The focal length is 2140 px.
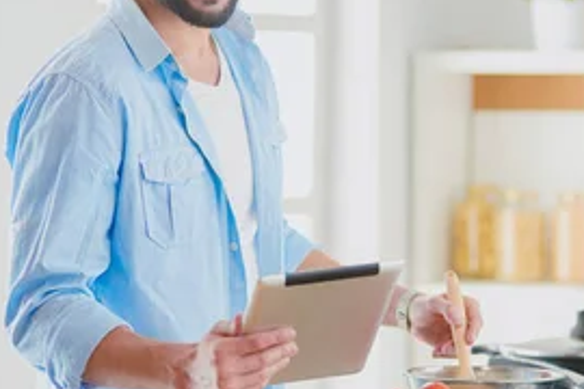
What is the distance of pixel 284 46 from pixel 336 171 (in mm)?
383

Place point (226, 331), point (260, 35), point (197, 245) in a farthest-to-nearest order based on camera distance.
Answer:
point (260, 35) → point (197, 245) → point (226, 331)

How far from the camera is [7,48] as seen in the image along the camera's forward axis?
4.25 metres

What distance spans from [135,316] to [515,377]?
58 centimetres

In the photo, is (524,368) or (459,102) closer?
(524,368)

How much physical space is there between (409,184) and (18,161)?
2.81m

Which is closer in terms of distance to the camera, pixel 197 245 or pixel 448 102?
pixel 197 245

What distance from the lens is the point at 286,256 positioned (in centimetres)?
369

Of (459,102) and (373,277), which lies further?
(459,102)

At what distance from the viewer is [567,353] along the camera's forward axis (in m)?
3.67

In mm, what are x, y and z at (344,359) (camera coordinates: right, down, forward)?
(77, 242, 3129)

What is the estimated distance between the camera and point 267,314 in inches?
111

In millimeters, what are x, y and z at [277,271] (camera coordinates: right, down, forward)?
(-23, 126, 3507)

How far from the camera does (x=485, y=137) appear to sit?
629 centimetres

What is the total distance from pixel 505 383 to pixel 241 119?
700 millimetres

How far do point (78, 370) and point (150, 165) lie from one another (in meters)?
0.37

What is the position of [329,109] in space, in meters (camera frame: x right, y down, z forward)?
(0.10, -0.23, 5.77)

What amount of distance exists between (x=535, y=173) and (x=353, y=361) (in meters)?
3.17

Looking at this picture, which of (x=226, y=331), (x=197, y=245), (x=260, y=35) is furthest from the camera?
(x=260, y=35)

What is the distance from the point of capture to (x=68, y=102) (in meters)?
3.17

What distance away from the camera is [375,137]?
572 centimetres

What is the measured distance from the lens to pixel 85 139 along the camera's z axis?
3156mm

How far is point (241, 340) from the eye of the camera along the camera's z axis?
9.12ft
